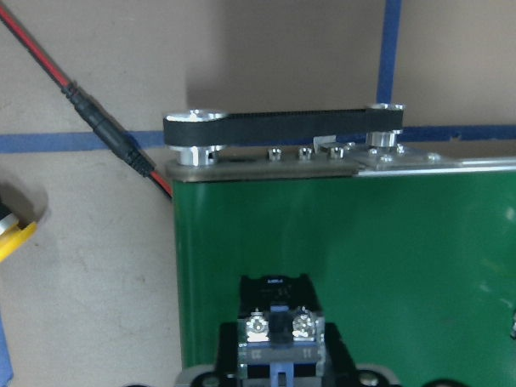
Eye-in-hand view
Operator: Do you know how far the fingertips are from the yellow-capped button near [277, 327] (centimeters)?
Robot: 3.1 cm
